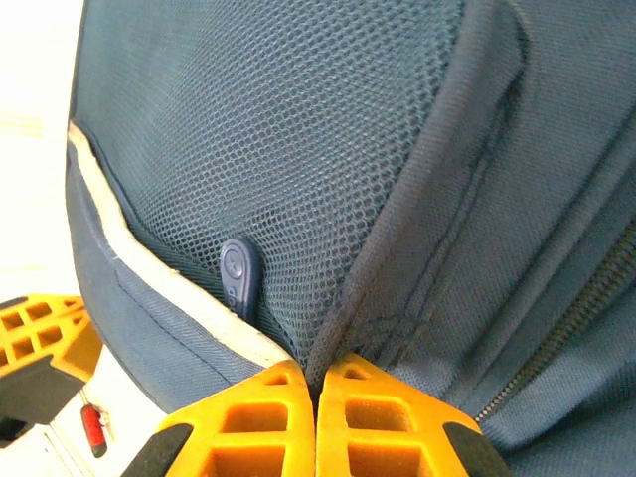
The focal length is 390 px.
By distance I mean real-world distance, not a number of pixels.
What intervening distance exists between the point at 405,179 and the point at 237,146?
0.04 m

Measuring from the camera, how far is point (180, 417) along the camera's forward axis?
2.56 inches

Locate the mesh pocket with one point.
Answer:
(298, 169)

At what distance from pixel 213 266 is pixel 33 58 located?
0.66 meters

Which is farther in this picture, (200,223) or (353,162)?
(200,223)

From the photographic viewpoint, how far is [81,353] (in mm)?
211

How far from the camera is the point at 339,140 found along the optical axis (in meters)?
0.08

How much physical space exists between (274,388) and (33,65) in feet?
2.28

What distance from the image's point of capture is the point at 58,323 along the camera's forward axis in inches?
8.27

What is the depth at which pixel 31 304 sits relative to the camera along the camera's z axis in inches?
8.44

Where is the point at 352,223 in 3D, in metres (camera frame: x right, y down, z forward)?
(0.007, -0.003, 0.078)

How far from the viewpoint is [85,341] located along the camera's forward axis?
0.700 ft

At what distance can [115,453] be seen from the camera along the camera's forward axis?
1.536ft

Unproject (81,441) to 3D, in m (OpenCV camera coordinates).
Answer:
(-0.332, 0.292, 0.551)

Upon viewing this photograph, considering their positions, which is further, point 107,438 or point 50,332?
point 107,438

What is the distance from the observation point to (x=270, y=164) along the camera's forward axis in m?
0.09

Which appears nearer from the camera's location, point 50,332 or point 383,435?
point 383,435

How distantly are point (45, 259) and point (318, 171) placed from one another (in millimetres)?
678
